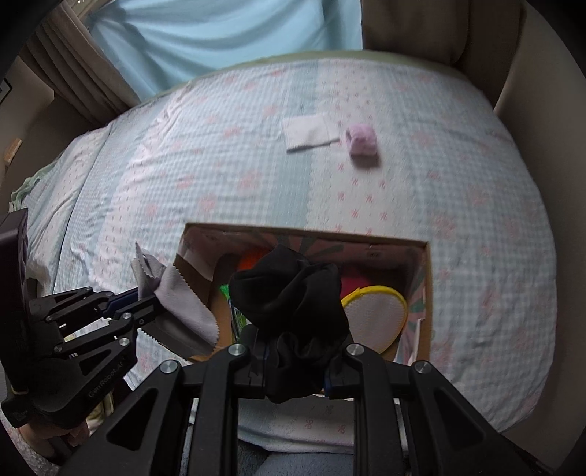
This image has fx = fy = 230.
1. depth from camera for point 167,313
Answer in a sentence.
Along the camera's viewing axis, point 167,313 is 150 mm out.
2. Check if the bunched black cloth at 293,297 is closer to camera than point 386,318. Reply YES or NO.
YES
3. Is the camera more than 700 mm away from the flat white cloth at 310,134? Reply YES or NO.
NO
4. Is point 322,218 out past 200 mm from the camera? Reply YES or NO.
YES
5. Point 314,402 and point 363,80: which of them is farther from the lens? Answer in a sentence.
Measured from the camera, the farther of point 314,402 and point 363,80 is point 363,80.
